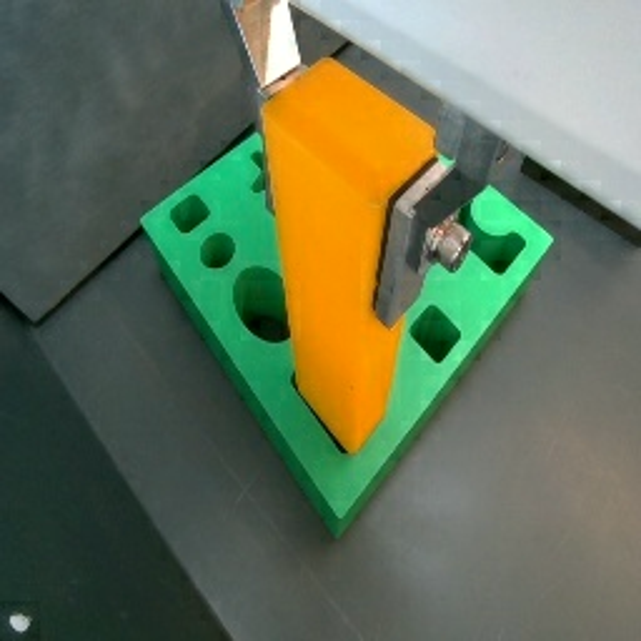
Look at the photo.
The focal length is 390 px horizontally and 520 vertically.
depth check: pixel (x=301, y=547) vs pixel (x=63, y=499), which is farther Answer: pixel (x=301, y=547)
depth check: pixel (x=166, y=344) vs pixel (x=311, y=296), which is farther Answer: pixel (x=166, y=344)
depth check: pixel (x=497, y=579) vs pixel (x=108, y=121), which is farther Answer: pixel (x=108, y=121)
